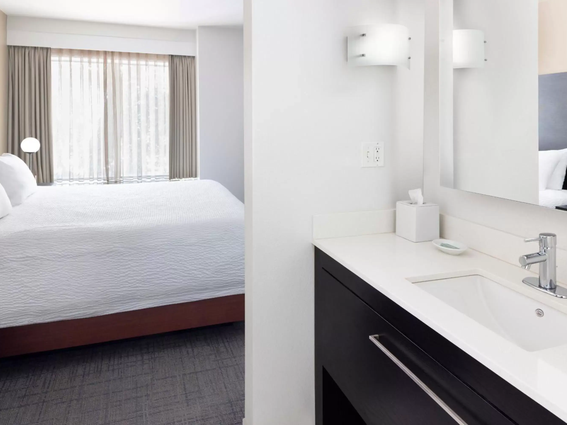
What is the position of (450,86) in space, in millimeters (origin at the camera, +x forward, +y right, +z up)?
(1605, 621, 468)

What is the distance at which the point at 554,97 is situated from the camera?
117 cm

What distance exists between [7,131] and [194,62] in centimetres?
243

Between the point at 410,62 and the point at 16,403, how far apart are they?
237 centimetres

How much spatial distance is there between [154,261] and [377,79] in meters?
1.61

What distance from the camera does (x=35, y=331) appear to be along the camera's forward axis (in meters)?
2.32

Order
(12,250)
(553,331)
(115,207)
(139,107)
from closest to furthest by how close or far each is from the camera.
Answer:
(553,331), (12,250), (115,207), (139,107)

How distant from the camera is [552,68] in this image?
1181 mm

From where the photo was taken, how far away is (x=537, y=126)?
1239 mm

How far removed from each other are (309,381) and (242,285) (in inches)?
39.8

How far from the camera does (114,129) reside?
553 cm

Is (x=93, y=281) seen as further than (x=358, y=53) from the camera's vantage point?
Yes

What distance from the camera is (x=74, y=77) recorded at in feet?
17.6

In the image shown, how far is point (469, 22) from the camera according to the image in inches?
58.8

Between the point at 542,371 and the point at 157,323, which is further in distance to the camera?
the point at 157,323

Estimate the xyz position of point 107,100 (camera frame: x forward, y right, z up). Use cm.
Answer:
(550, -226, 144)

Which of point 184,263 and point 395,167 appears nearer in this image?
point 395,167

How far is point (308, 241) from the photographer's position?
5.59 feet

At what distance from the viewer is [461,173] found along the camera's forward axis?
5.20 ft

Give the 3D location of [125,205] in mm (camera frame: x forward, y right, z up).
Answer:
(3097, -1144, 53)

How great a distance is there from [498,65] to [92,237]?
7.13ft

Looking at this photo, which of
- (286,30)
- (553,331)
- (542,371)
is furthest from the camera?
(286,30)

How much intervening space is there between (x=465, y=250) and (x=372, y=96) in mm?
696
